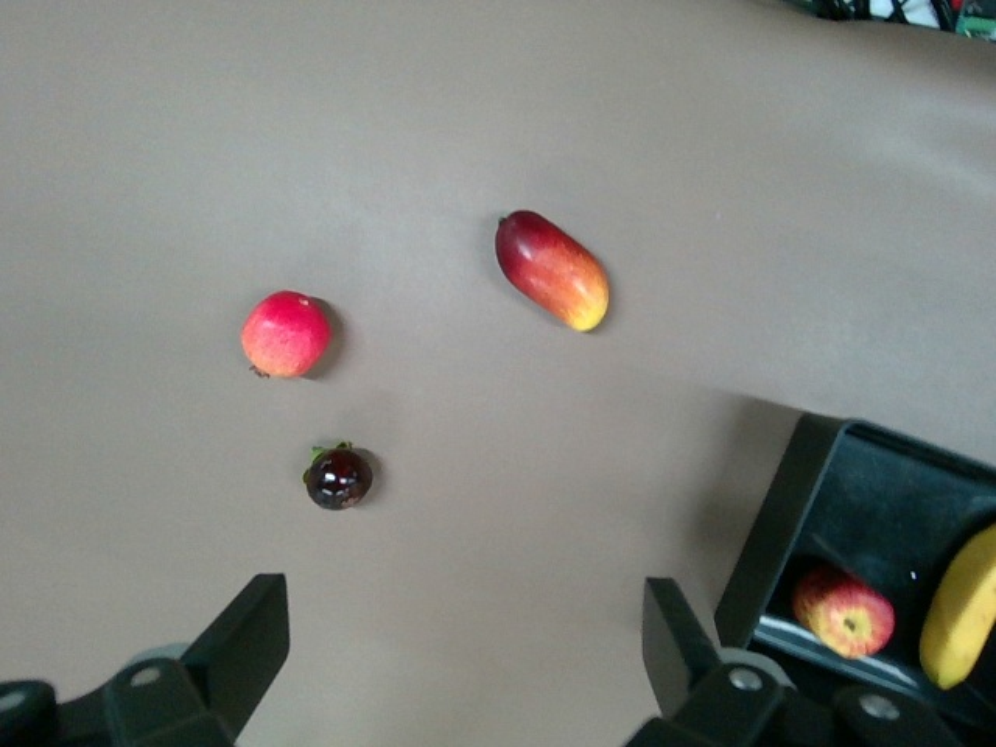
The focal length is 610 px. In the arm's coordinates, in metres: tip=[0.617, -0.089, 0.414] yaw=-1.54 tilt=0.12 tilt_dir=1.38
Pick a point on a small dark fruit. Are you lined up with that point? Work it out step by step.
Small dark fruit: at (340, 475)
Where the gripper would land: (543, 417)
Offset right in the picture ≈ -0.187 m
Offset up in the picture ≈ -0.046 m
Picture right, in the arm's axes = (cos(yaw), sin(yaw)) = (cos(-1.54), sin(-1.54)) = (0.031, -1.000)
Picture up, in the arm's axes = (-sin(yaw), cos(yaw)) = (1.000, 0.031)
Move = offset right · picture right + offset up · picture up = -0.187 · (0.031, -1.000) + (-0.046) · (1.000, 0.031) = (-0.052, 0.186) m
Goal = tip + move = (0.617, -0.089) + (-0.052, 0.186) = (0.565, 0.097) m
Distance to move = √((-0.052)² + 0.186²) = 0.193 m
Lined up (within 0.02 m)? 0.193 ≥ 0.02, so no
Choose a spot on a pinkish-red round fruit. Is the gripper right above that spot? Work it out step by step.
Pinkish-red round fruit: at (285, 333)
Where the gripper would land: (543, 417)
Offset right in the picture ≈ -0.220 m
Offset up in the picture ≈ 0.085 m
Picture right, in the arm's axes = (cos(yaw), sin(yaw)) = (cos(-1.54), sin(-1.54)) = (0.031, -1.000)
Picture up, in the arm's axes = (-sin(yaw), cos(yaw)) = (1.000, 0.031)
Move = offset right · picture right + offset up · picture up = -0.220 · (0.031, -1.000) + 0.085 · (1.000, 0.031) = (0.078, 0.223) m
Goal = tip + move = (0.617, -0.089) + (0.078, 0.223) = (0.695, 0.134) m
Distance to move = √(0.078² + 0.223²) = 0.236 m
Lined up (within 0.02 m)? 0.236 ≥ 0.02, so no
